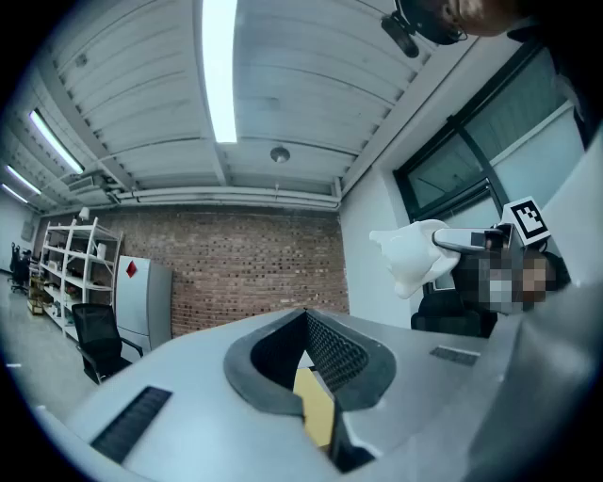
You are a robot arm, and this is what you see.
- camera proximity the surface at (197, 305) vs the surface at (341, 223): the surface at (197, 305)
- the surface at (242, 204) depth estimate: 2.08 m
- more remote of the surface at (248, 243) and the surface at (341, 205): the surface at (341, 205)
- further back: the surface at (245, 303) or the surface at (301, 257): the surface at (301, 257)
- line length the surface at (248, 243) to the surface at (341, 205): 1.67 m
